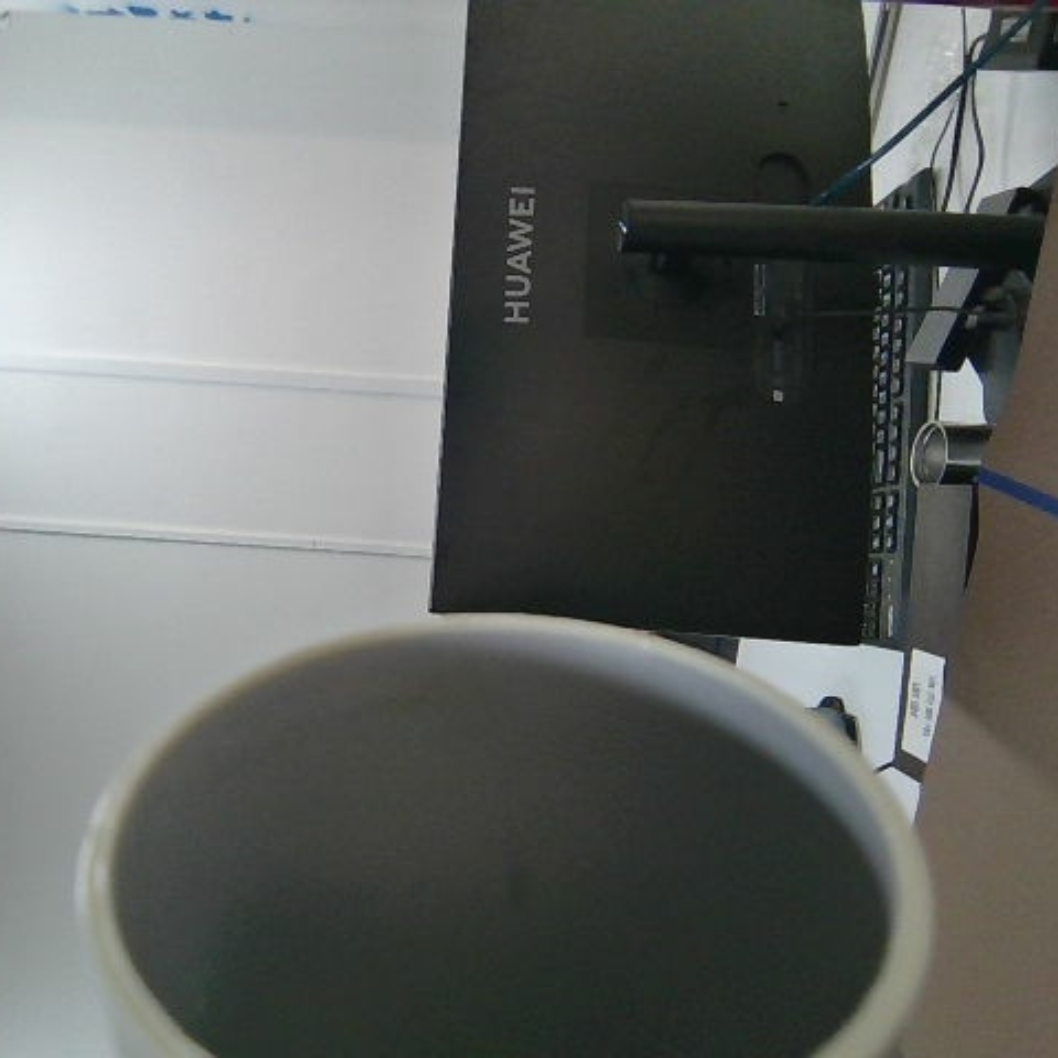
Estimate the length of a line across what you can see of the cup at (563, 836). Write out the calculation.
Physical size: about 9.4 cm
Opposite edges: (87, 836), (911, 836)
Size in the image = 911 - 87 = 824 px
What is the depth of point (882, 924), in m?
0.115
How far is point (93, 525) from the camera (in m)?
2.575
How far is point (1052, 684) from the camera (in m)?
0.568
